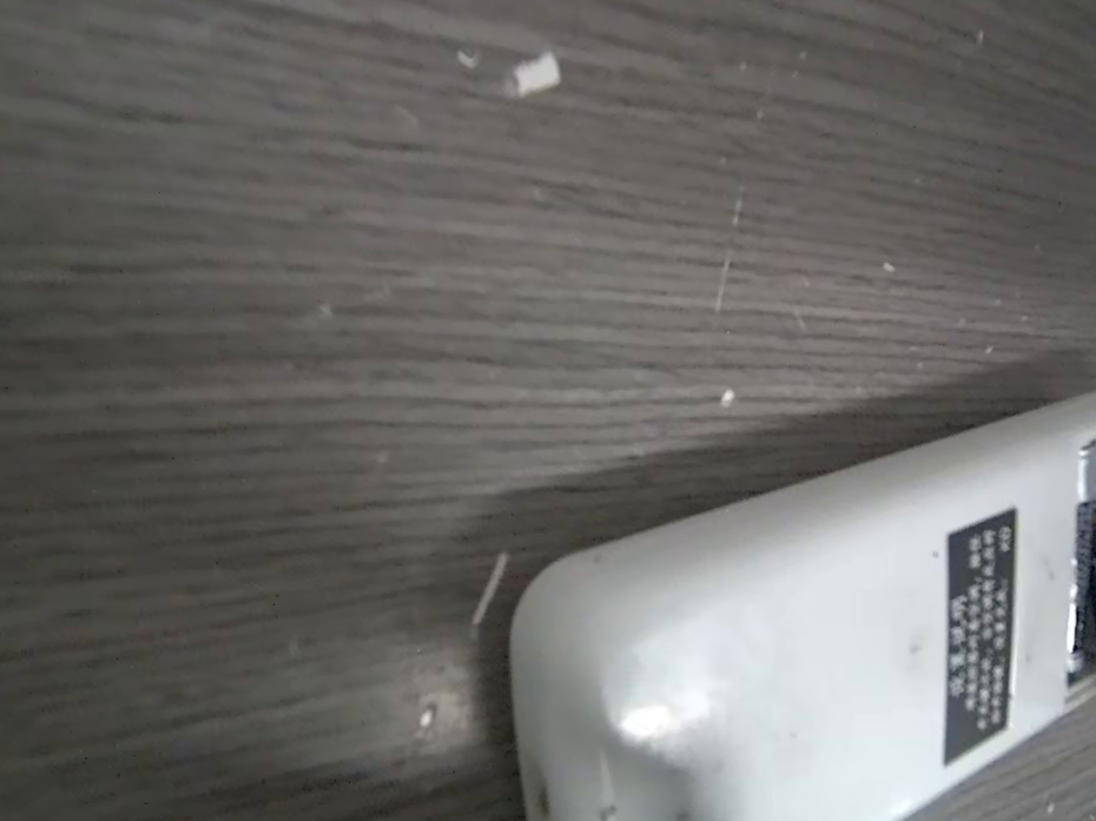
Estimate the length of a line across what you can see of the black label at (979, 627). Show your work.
Real size ~ 3.4 cm
Opposite edges: (977, 744), (982, 520)
Apparent size = sqrt((982 - 977)**2 + (744 - 520)**2) = 224 px
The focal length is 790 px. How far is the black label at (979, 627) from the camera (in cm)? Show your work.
Distance from the camera = focal length * real size / apparent size = 790 * 3.4 / 224 = 12.0 cm
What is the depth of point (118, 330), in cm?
7.4
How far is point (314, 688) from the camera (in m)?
0.089
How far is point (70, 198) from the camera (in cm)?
7.0
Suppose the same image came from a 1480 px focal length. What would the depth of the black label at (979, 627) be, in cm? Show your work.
Distance from the camera = focal length * real size / apparent size = 1480 * 3.4 / 224 = 22.5 cm
